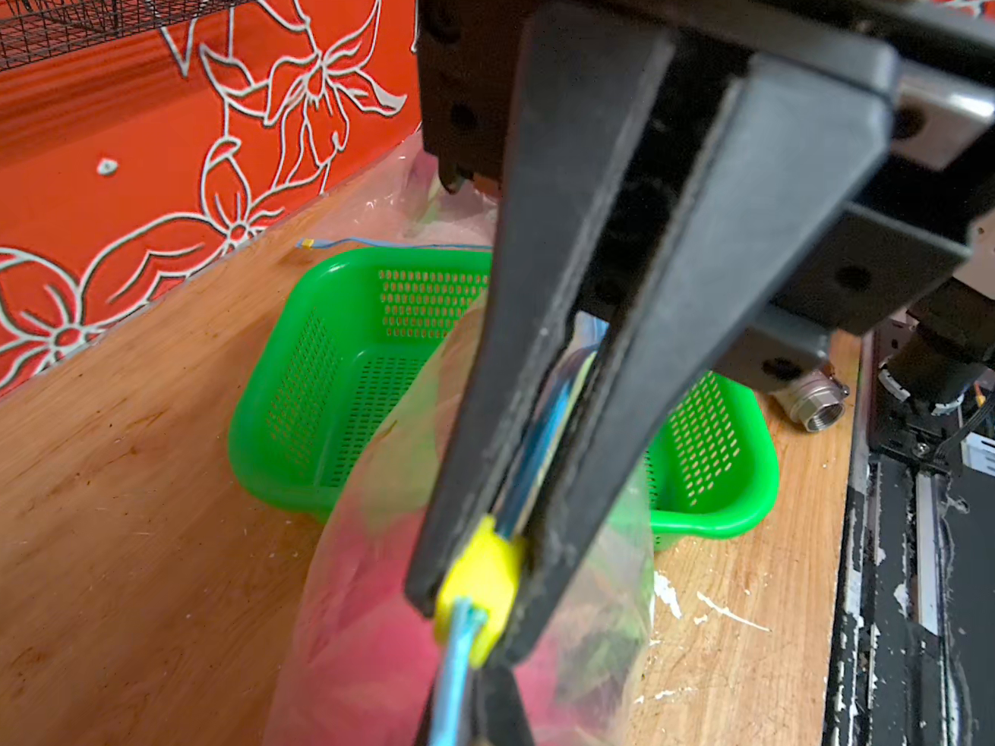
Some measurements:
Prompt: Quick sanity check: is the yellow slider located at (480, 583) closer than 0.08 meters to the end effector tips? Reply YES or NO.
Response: YES

